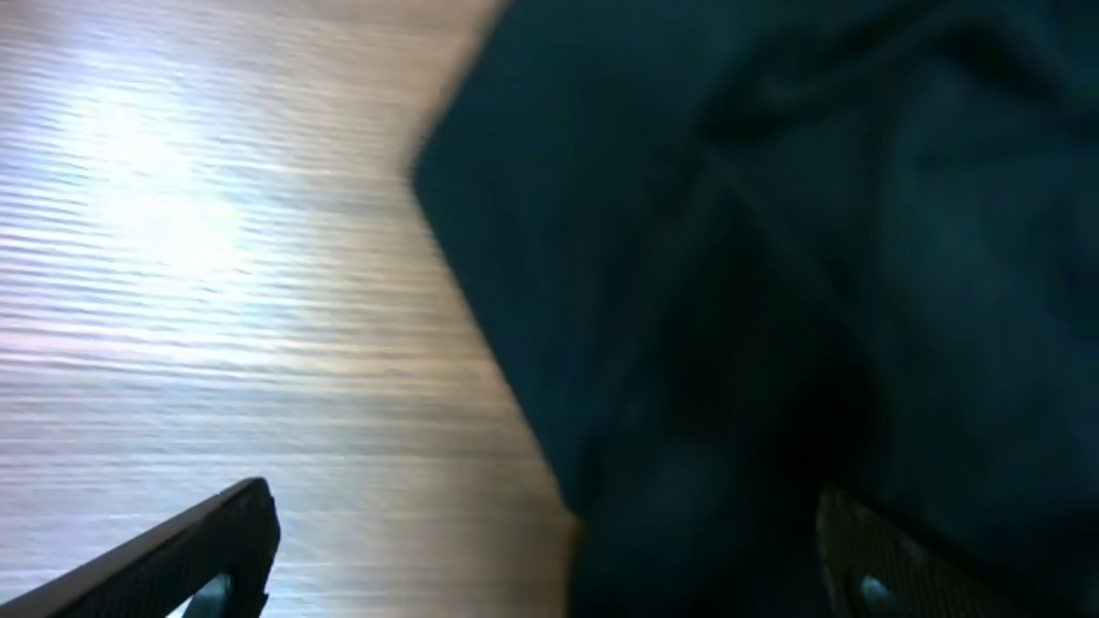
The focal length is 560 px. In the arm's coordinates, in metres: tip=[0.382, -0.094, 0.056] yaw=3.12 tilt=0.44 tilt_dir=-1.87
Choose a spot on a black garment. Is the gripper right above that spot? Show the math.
Black garment: at (807, 258)
Where the gripper would land: (517, 418)
Offset right in the image: about 0.089 m
Offset up in the image: about 0.049 m
Image right, in the arm's axes = (cos(yaw), sin(yaw)) = (cos(3.12), sin(3.12)) = (-1.000, 0.022)
Image up, in the arm's axes = (-sin(yaw), cos(yaw)) = (-0.022, -1.000)
Move = offset right * image right + offset up * image up = 0.089 * (-1.000, 0.022) + 0.049 * (-0.022, -1.000) = (-0.090, -0.047) m
Target = tip + move = (0.382, -0.094) + (-0.090, -0.047) = (0.292, -0.141) m
Distance to move = sqrt((-0.090)^2 + (-0.047)^2) = 0.102 m
Lined up (within 0.02 m)? 0.102 >= 0.02, so no
